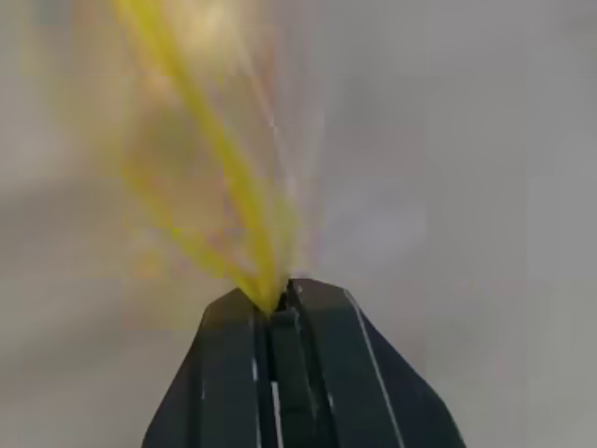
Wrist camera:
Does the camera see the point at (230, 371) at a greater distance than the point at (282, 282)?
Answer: no
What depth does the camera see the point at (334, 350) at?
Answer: about 7.4 centimetres
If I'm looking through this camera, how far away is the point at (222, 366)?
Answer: about 7.3 centimetres
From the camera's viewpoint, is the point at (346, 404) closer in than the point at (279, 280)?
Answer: yes
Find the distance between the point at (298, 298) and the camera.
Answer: about 8.6 centimetres
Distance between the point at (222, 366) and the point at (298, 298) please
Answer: about 1.7 centimetres
